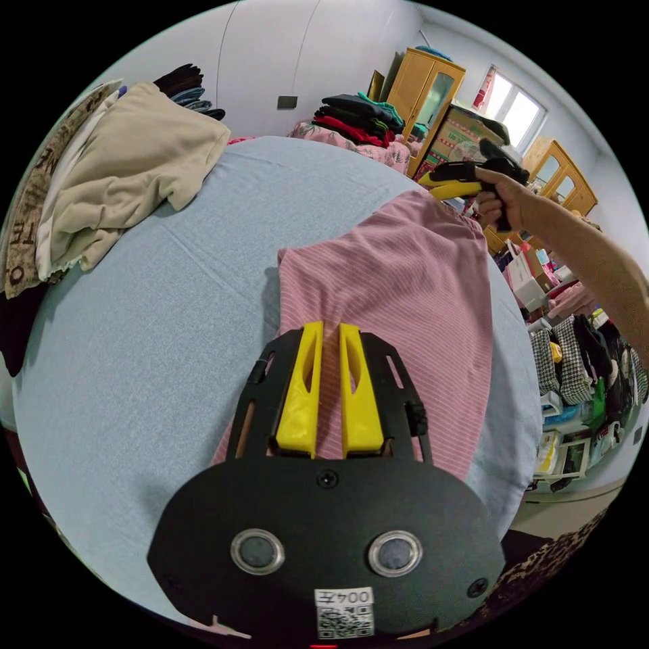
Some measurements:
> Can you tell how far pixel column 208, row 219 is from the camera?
roughly 22.5cm
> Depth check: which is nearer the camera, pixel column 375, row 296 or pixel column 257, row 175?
pixel column 375, row 296
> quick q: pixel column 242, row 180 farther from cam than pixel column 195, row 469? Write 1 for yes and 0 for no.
1
